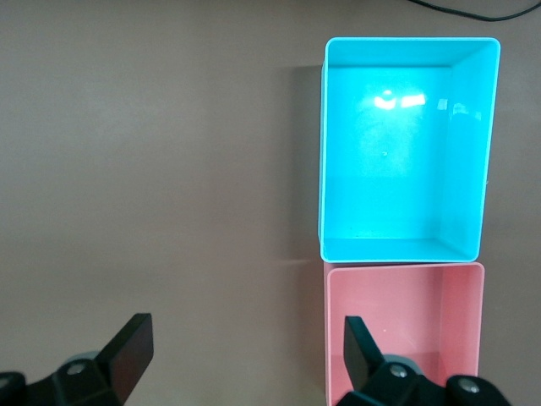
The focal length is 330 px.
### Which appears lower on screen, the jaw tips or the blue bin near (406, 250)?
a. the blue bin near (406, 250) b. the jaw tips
b.

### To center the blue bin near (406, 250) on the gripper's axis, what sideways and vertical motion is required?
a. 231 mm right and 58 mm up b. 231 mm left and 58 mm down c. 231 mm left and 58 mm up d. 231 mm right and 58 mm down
d.

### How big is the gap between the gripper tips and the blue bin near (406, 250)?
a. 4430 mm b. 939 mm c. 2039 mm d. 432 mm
d.

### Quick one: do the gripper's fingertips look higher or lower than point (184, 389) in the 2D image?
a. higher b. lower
a.

